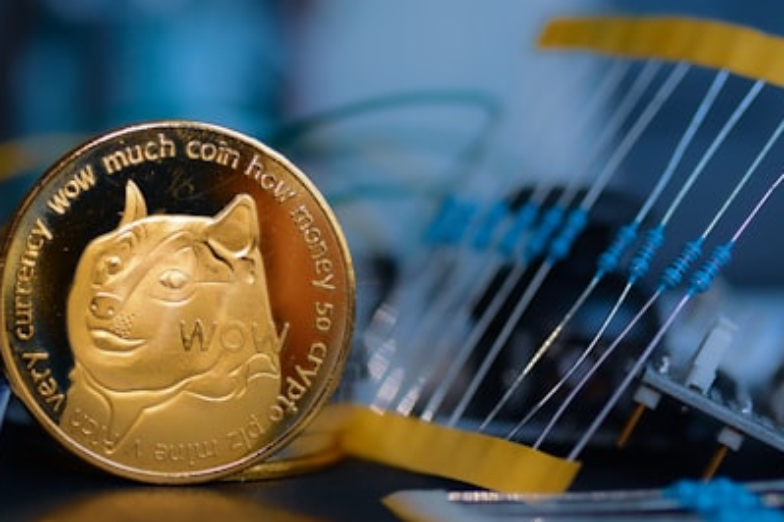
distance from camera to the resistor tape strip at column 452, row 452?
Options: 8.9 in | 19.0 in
8.9 in
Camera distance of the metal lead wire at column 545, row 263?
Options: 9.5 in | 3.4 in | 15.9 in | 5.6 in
9.5 in
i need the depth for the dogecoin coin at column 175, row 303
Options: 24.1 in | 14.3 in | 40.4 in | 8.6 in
8.6 in
